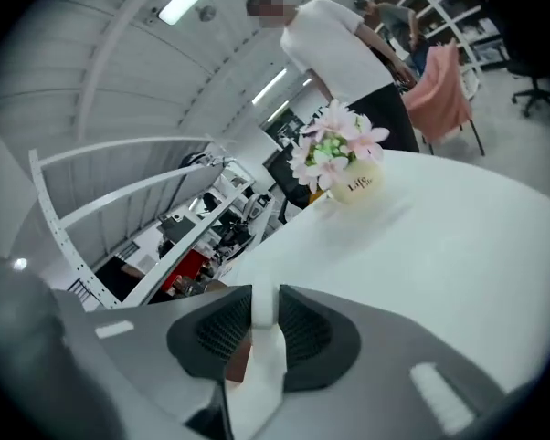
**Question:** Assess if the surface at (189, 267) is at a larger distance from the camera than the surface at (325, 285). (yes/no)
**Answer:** yes

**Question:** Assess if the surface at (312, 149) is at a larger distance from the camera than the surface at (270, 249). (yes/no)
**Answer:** no

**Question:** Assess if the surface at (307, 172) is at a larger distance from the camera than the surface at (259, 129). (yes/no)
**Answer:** no

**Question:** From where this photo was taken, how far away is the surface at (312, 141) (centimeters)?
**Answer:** 22.4cm.

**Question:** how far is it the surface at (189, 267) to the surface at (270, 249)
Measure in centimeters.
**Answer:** The distance is about 218.2cm.

